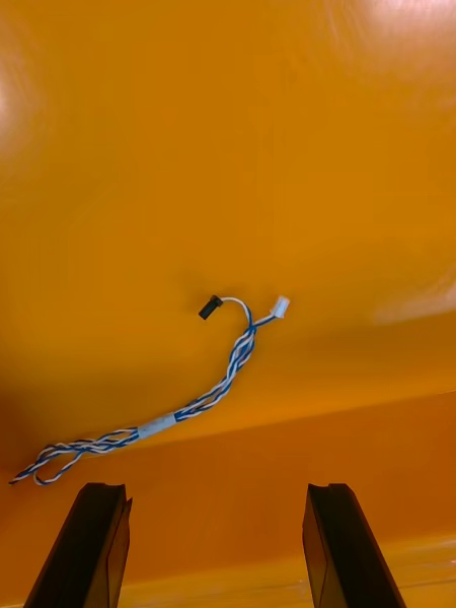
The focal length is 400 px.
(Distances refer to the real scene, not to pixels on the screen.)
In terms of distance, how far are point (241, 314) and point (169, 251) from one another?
0.042 meters

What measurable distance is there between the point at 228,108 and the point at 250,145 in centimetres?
1.5

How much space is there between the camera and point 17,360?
0.595 ft

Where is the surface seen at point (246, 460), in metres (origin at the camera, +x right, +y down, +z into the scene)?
(0.009, 0.074, 0.191)

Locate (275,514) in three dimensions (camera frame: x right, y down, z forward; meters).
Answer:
(0.020, 0.087, 0.166)

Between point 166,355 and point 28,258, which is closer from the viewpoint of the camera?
point 28,258

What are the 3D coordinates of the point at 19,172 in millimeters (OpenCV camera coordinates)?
(-77, -49, 144)

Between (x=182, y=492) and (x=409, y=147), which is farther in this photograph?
(x=182, y=492)

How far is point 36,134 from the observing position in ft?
0.455

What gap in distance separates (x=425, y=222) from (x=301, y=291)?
0.183 feet

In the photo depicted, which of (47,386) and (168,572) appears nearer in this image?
(168,572)

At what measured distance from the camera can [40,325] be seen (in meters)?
0.173

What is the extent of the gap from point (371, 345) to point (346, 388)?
2.6 cm

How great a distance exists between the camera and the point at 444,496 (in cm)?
15.9

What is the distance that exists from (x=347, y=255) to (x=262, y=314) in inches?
1.69

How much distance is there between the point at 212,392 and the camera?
191 mm

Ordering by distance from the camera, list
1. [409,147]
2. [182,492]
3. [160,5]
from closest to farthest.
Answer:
[160,5] → [409,147] → [182,492]

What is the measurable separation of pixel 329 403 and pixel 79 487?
0.131 meters

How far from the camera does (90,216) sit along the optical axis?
15.3 cm

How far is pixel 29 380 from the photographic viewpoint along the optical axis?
186 mm

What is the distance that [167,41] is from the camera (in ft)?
0.420

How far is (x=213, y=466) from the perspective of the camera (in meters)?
0.191

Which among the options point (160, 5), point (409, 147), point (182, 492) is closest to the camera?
point (160, 5)
